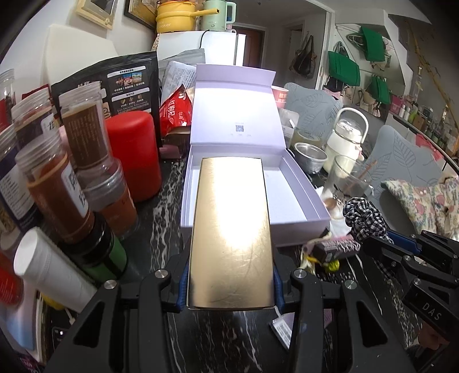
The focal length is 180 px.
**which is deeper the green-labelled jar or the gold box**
the green-labelled jar

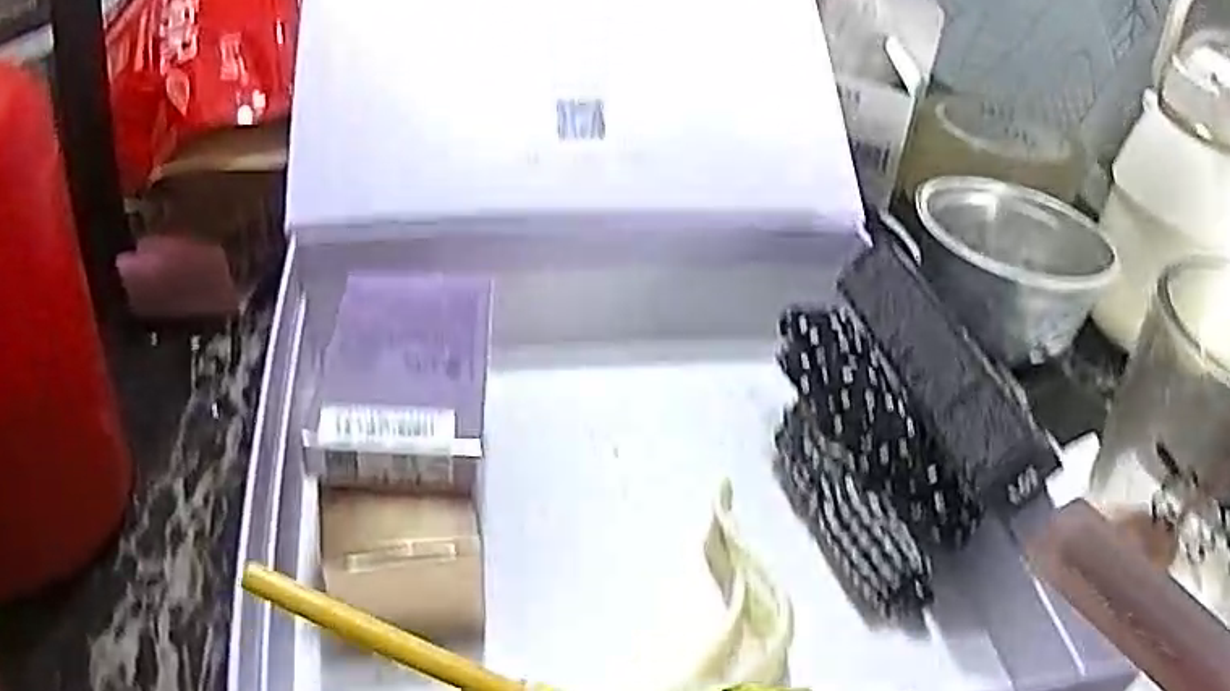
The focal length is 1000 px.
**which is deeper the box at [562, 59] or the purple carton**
the box

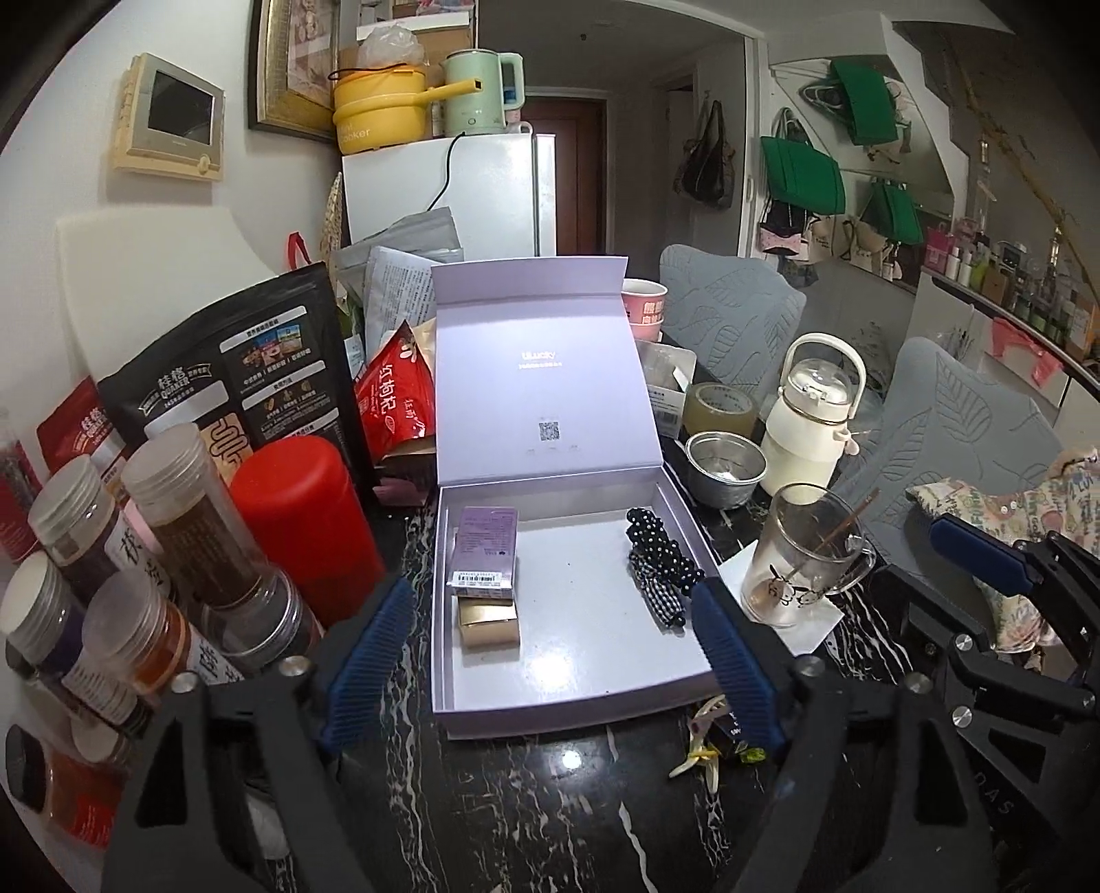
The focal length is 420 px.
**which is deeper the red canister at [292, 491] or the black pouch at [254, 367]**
the black pouch

